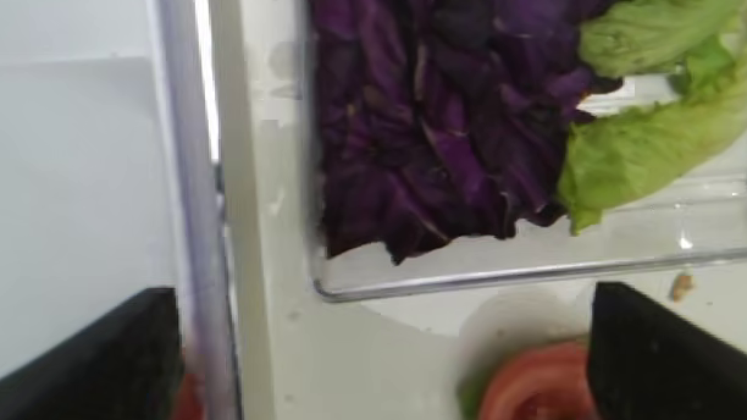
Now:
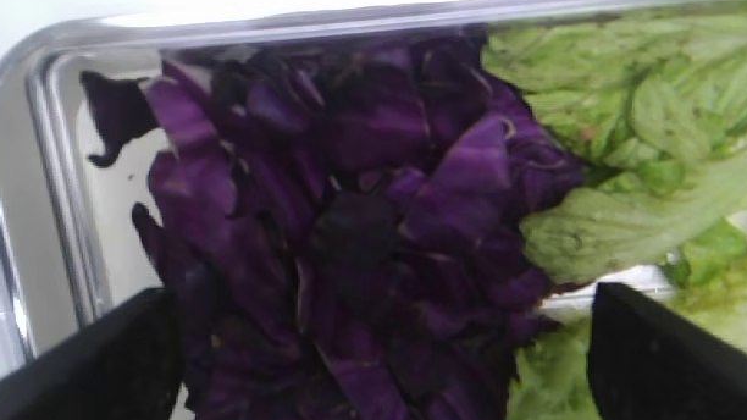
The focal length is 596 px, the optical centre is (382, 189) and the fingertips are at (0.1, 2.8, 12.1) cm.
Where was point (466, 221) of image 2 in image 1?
[542, 18]
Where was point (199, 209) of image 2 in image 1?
[351, 1]
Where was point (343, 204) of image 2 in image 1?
[456, 0]
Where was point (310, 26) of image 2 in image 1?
out of view
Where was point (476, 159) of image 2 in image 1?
out of view
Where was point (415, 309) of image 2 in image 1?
[498, 89]
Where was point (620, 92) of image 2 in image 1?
out of view
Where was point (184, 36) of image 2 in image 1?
out of view
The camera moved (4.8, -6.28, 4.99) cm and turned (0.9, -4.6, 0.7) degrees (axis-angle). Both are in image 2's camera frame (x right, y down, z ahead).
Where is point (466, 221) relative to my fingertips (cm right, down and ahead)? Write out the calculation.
Same point in image 1: (542, 18)
Lens distortion: small
Corrected for the turn = (542, 18) rotated by (-0.9, 4.6, -0.7) degrees = (592, 22)
Parallax in y = 22 - 221 = -199 px
Pixels from centre = 22 - 189 = -167 px
Depth = (focal length * move down - pixels from centre * move ahead) / parallax = (596 * (-6.28) - (-167) * 4.99) / (-199) = (-3742.88 - (-833.33)) / (-199) = -2909.55 / (-199) = 14.6 cm
Right of the camera = (x - centre x) * depth / focal length = (466 - 382) * 14.6 / 596 = 2.1 cm
Down from the camera = (y - centre y) * depth / focal length = (221 - 189) * 14.6 / 596 = 0.8 cm
From the fingertips = (right, down, depth) - fingertips = (2.1, 0.8, 14.6) - (0.1, 2.8, 12.1) = (2.0, -2.0, 2.5) cm
Is that point where the fingertips would close? no
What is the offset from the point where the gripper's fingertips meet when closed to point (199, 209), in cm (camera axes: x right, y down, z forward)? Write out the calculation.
Same point in image 1: (351, 1)
Lens distortion: small
Corrected for the turn = (351, 1) rotated by (-0.9, 4.6, -0.7) degrees = (397, 12)
Parallax in x = 397 - 199 = 198 px
Pixels from centre = 397 - 382 = 15 px
Depth = (focal length * move right - pixels from centre * move ahead) / parallax = (596 * 4.8 - 15 * 4.99) / 198 = (2860.8 - 74.85) / 198 = 2785.95 / 198 = 14.1 cm
Right of the camera = (x - centre x) * depth / focal length = (199 - 382) * 14.1 / 596 = -4.3 cm
Down from the camera = (y - centre y) * depth / focal length = (209 - 189) * 14.1 / 596 = 0.5 cm
From the fingertips = (right, down, depth) - fingertips = (-4.3, 0.5, 14.1) - (0.1, 2.8, 12.1) = (-4.4, -2.3, 2.0) cm
Is that point where the fingertips would close? no
